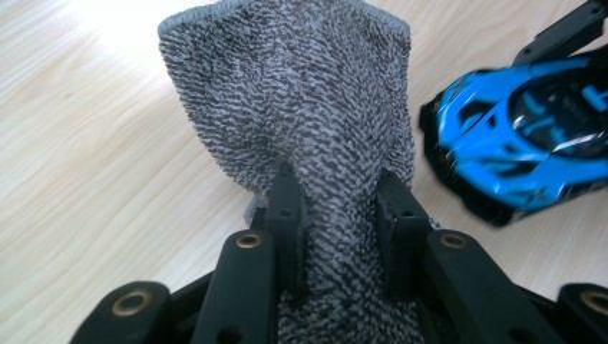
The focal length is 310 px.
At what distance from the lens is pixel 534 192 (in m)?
0.12

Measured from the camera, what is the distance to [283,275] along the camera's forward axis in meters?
0.08

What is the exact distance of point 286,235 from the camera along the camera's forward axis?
0.244 feet

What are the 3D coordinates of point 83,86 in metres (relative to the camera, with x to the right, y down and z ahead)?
(-0.164, -0.064, 0.230)

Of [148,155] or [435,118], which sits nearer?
[435,118]

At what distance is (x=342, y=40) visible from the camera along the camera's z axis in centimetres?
11.3

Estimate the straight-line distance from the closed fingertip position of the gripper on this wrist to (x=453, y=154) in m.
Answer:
0.06

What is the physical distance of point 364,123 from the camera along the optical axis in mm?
98

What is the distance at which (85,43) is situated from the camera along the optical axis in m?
0.24

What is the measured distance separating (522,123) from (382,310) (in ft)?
0.34

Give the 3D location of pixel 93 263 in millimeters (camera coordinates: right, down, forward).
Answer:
(-124, 54, 183)

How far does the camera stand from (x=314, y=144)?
93 mm

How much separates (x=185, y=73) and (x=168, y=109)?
123 mm

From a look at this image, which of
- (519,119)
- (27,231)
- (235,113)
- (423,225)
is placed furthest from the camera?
(27,231)

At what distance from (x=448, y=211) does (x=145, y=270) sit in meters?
0.19

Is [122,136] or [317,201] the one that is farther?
[122,136]

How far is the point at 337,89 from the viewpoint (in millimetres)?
98

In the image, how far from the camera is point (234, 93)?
0.11 meters

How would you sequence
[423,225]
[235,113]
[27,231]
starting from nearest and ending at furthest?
[423,225], [235,113], [27,231]

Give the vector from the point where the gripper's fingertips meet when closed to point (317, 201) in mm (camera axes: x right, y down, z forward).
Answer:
(-6, 1, -24)

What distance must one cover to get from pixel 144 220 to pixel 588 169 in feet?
0.74

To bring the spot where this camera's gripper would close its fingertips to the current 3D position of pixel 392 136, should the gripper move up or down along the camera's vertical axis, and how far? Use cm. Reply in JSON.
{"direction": "up", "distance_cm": 2.0}

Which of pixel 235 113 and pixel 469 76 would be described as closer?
pixel 235 113

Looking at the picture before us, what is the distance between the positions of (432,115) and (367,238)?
0.253 feet

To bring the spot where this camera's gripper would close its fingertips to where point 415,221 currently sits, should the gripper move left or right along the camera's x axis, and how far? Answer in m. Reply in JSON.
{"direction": "right", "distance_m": 0.017}

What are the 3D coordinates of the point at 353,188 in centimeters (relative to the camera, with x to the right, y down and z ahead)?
(1.4, 0.5, 9.0)

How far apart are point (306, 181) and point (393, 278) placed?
35mm
